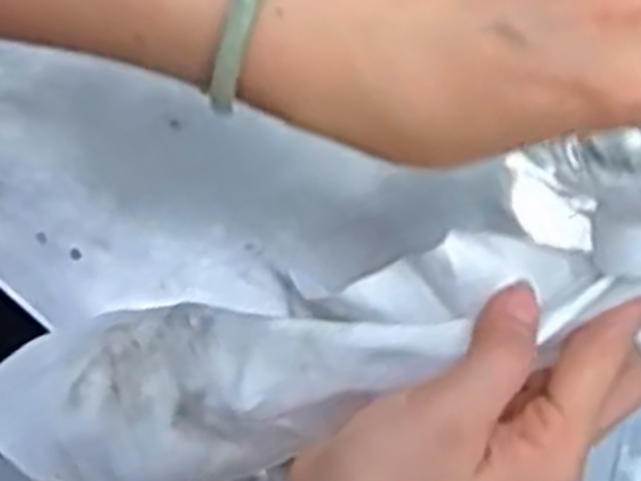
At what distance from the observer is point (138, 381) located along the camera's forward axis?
0.42 meters

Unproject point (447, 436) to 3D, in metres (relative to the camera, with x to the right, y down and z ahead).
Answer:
(0.037, 0.058, 0.350)

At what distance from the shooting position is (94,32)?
0.33 m

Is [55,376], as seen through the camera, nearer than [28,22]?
No

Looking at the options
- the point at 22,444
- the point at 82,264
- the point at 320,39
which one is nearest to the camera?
the point at 320,39

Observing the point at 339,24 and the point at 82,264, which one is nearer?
the point at 339,24

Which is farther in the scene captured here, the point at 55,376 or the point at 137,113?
the point at 137,113

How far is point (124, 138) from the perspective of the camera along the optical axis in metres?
0.50

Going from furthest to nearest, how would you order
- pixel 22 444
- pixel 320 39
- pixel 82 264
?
pixel 82 264 → pixel 22 444 → pixel 320 39

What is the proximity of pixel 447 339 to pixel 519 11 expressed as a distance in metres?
0.12

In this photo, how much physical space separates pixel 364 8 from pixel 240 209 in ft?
0.60

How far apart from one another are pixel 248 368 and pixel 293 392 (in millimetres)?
18

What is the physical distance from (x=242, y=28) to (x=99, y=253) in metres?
0.20

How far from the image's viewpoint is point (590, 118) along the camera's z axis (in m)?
0.33

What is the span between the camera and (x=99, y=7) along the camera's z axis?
1.055 feet

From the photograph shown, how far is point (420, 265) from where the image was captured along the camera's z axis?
1.304 feet

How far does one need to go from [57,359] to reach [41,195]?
0.08 metres

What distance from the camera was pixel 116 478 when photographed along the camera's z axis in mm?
425

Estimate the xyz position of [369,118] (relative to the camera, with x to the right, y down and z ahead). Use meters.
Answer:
(0.013, -0.035, 0.335)

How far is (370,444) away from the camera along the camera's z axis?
14.12 inches

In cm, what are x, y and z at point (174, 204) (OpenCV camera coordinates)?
(-6.2, -1.5, 49.6)

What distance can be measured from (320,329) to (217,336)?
0.04m

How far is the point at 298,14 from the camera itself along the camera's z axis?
32.0 cm
